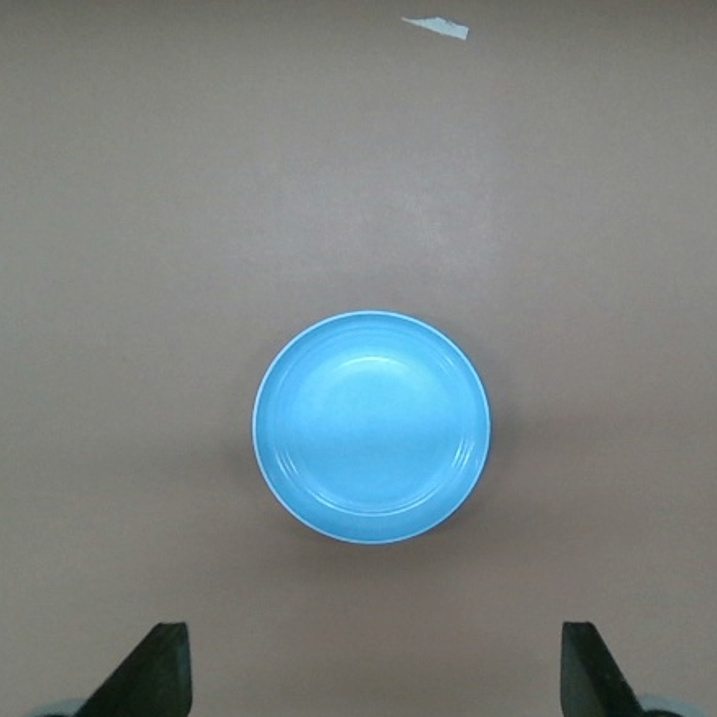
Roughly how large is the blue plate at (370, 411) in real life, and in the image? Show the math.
Physical span ≈ 19.7 cm
Opposite edges: (253, 427), (489, 427)
Apparent span = 489 − 253 = 236 px
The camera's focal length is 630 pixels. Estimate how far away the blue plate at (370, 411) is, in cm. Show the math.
Distance = focal length × physical span / apparent span = 630 × 19.7 / 236 = 52.6 cm
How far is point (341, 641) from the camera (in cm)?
57.8
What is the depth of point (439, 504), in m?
0.544
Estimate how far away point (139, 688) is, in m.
0.123
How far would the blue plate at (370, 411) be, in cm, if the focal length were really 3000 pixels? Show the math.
Distance = focal length × physical span / apparent span = 3000 × 19.7 / 236 = 250.4 cm
